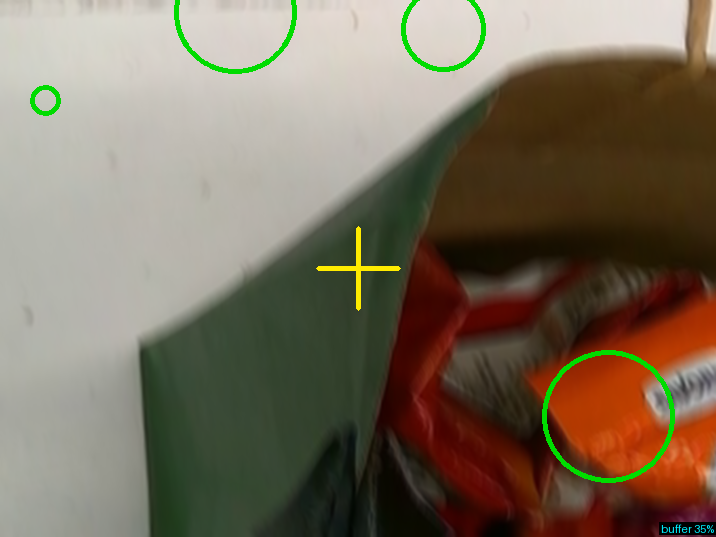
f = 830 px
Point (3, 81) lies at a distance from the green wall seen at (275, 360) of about 10.6 inches.
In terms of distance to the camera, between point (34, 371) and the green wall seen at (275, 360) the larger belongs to point (34, 371).
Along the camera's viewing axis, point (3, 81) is 15.1 inches out.
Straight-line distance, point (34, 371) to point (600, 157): 10.3 inches.
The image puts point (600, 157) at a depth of 7.4 inches.
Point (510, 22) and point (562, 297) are 12.4 inches apart.
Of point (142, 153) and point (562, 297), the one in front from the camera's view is point (562, 297).
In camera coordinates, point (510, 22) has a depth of 19.0 inches.
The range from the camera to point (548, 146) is 7.1 inches.
